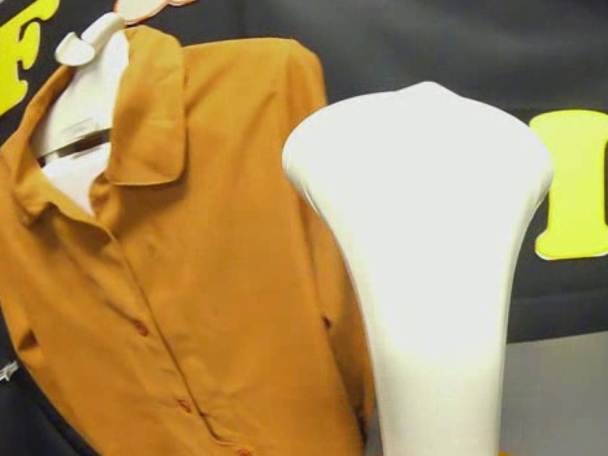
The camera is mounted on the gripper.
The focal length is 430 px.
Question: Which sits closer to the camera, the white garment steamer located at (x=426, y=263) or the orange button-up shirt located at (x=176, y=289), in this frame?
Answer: Closer: the white garment steamer

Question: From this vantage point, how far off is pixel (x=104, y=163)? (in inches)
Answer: Maybe 13.2 inches.

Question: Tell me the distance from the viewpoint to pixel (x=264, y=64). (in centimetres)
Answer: The depth is 30.0 centimetres.

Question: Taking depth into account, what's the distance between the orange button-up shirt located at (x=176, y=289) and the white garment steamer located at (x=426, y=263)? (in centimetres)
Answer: Roughly 28.1 centimetres.

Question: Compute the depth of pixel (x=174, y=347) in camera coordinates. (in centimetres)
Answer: Pixel (x=174, y=347) sits about 36.0 centimetres away.

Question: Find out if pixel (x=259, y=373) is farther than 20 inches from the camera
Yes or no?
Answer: no

